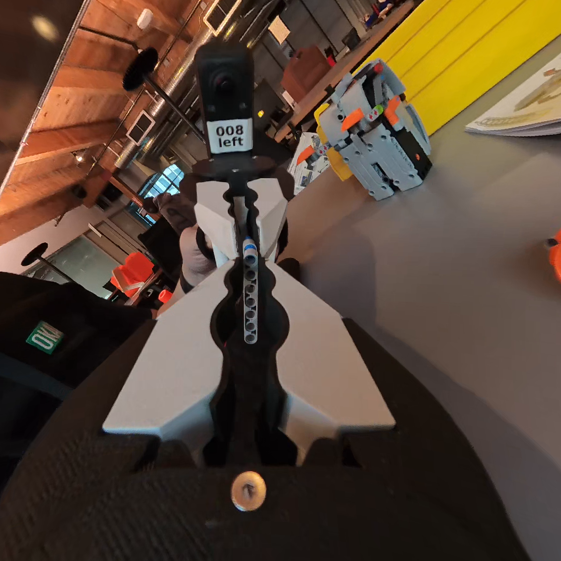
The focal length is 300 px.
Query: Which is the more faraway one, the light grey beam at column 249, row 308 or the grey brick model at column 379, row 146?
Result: the grey brick model
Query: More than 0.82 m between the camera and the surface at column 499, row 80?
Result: no
